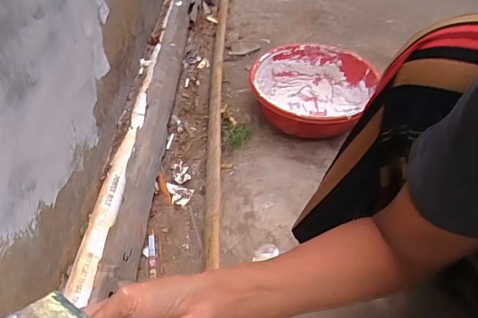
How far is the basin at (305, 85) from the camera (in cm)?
87.5
